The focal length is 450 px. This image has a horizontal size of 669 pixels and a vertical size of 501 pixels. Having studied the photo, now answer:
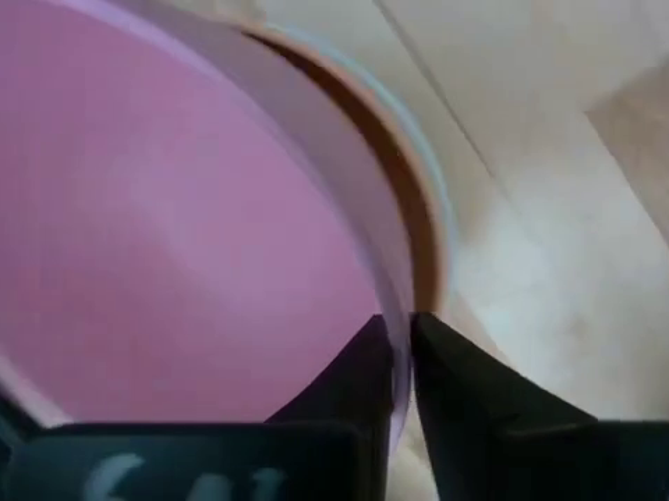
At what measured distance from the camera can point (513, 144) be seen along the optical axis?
0.188m

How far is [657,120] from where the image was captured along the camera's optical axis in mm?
165

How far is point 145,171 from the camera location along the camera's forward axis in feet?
0.487

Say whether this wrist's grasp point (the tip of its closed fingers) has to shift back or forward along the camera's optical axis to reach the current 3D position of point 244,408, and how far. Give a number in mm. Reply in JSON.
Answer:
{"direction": "forward", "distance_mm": 43}

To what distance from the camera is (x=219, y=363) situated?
0.523 feet

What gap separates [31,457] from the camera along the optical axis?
3.7cm

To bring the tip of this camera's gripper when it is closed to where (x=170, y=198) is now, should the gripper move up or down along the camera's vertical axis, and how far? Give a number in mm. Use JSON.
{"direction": "up", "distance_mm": 37}

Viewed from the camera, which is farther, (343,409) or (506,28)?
(506,28)

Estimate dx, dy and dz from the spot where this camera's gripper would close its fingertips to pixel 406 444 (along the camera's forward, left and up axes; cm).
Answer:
(16.1, -2.8, -9.8)

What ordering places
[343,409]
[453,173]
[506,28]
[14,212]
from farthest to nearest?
[453,173], [506,28], [14,212], [343,409]

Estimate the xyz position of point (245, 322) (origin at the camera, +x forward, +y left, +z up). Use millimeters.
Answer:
(159, 31, -25)

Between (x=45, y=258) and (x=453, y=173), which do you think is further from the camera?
(x=453, y=173)

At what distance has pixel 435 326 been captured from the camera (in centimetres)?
9.6

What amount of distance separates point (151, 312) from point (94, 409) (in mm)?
37

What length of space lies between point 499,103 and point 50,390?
199 millimetres

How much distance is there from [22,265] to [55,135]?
46mm

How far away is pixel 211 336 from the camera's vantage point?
0.532 feet

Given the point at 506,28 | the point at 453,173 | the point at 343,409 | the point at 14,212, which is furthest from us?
the point at 453,173

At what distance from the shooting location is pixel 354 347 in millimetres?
85

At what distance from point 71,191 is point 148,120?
3.7 cm

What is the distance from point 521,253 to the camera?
203mm

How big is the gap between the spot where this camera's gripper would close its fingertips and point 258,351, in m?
0.065

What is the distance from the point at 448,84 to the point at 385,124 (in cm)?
3.2

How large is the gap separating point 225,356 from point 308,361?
0.106 ft

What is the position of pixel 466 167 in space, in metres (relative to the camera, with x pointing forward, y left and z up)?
(0.198, -0.059, 0.037)

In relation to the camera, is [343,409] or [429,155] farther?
[429,155]

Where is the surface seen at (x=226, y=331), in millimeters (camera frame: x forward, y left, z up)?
(161, 38, -29)
